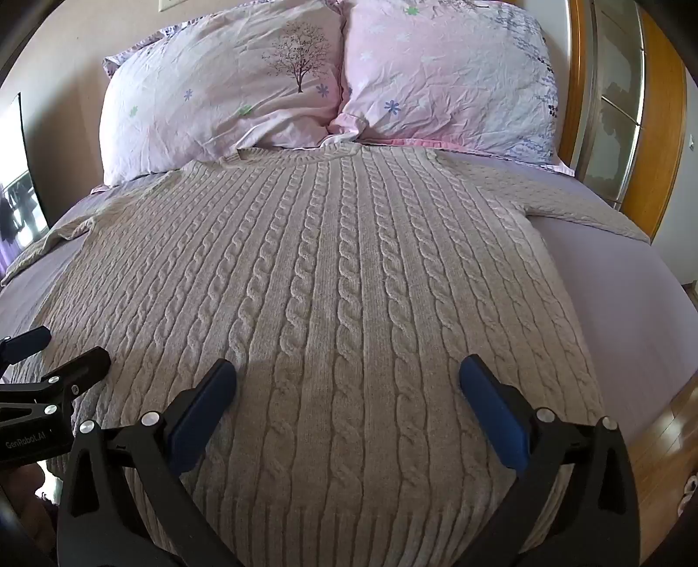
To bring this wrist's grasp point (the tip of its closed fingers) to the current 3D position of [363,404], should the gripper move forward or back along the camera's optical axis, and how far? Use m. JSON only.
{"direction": "back", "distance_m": 0.022}

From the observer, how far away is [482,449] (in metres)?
0.086

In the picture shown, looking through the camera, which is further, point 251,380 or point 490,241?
point 490,241

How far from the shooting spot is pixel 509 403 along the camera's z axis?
0.073 m

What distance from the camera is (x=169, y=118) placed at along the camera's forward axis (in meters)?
0.329

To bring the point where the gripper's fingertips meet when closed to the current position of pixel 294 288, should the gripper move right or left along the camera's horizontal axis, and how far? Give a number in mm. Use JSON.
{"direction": "left", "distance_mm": 33}

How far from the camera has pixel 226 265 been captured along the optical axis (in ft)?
0.577

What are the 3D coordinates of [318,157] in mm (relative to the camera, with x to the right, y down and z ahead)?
(-42, -179, 350)

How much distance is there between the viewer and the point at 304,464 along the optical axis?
87mm

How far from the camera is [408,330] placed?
0.135 meters

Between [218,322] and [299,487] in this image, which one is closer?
[299,487]

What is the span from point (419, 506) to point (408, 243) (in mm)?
164

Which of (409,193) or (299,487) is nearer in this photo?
(299,487)

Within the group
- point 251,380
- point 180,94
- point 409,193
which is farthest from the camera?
point 180,94

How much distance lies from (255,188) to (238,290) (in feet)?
0.552

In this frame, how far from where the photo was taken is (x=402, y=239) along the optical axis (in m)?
0.193

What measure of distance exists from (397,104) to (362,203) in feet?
0.849

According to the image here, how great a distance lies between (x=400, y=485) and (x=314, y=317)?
9.3 cm

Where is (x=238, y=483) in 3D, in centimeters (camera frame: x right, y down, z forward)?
(-4.3, 7.8, 7.8)

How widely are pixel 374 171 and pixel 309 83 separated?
0.236 m

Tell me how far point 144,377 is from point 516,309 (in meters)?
0.219

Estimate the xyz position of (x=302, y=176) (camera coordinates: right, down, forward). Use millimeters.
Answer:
(-54, -128, 299)

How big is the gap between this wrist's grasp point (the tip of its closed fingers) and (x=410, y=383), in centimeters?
3.2

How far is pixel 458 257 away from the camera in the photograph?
6.98 inches

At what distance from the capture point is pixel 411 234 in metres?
0.198

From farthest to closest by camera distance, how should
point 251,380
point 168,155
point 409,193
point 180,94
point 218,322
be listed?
point 168,155 → point 180,94 → point 409,193 → point 218,322 → point 251,380

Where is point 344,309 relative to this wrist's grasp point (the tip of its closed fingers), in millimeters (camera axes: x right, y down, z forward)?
(-3, -23, 17)
